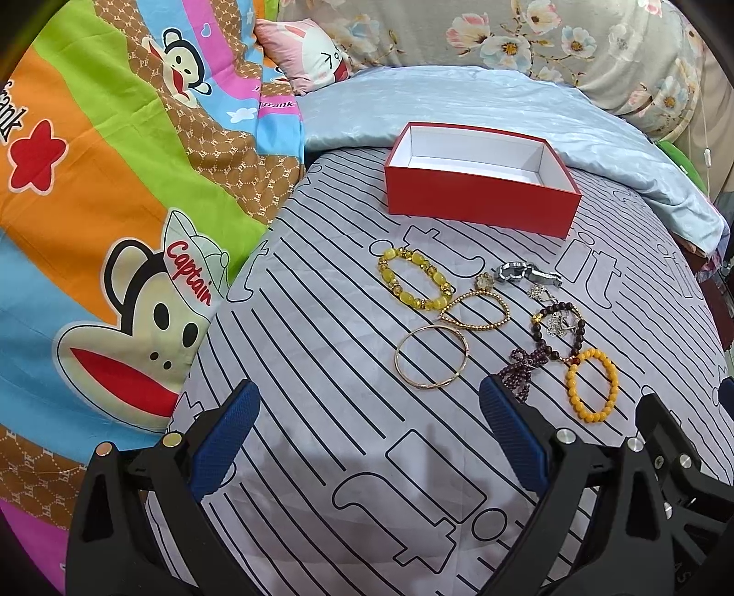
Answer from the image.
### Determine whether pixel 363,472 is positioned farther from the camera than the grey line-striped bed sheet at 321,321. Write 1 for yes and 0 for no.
0

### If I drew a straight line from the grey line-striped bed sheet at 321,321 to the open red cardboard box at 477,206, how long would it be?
Estimated: 21.1 cm.

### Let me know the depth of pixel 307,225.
Depth: 33.6 cm.

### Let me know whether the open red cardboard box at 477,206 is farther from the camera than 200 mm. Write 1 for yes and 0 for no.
1

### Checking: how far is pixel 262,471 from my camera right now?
It's 17.1 cm away.

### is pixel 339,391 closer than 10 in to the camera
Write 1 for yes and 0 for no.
1

